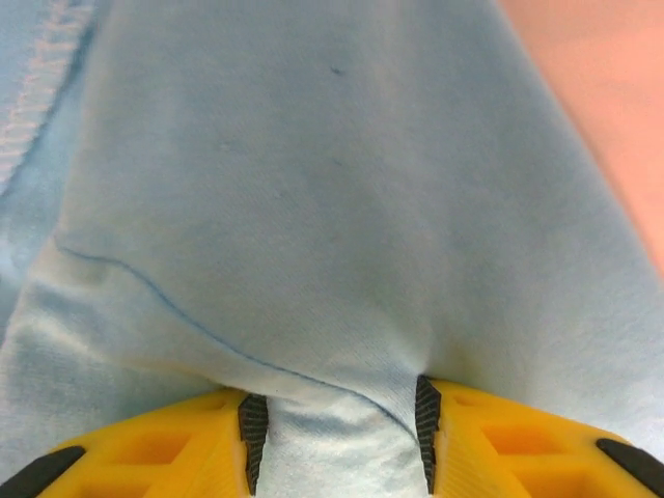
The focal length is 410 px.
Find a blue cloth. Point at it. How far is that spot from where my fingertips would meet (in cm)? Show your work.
Where the fingertips would meet: at (339, 400), depth ≈ 9.4 cm
Blue cloth: at (330, 201), depth ≈ 8.6 cm
Ahead = object depth - fingertip depth = 8.6 - 9.4 = -0.8 cm
Right of the fingertips ≈ -0.2 cm
Down from the fingertips ≈ -4.5 cm
Straight-line distance = √(ahead² + right² + down²) = √((-0.8)² + (-0.2)² + (-4.5)²) = 4.6 cm
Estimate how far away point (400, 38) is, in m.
0.080
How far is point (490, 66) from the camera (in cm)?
8.2
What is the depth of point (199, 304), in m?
0.085
